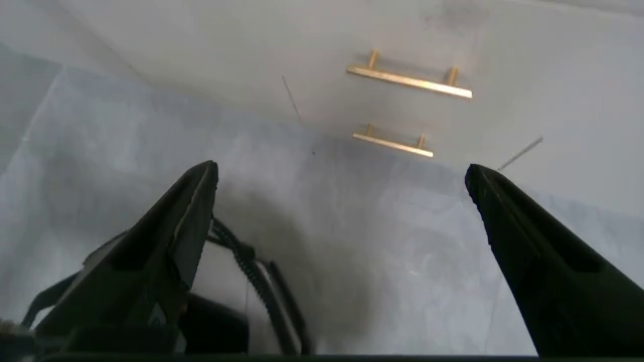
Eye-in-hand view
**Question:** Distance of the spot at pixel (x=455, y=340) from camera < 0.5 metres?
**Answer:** No.

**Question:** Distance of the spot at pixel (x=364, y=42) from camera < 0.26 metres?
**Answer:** No.

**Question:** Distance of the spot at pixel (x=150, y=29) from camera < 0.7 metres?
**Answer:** Yes.

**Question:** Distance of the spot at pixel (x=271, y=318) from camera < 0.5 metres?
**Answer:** No.

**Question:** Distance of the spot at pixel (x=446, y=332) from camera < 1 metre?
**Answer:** Yes.

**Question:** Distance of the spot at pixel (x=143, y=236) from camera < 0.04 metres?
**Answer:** No.

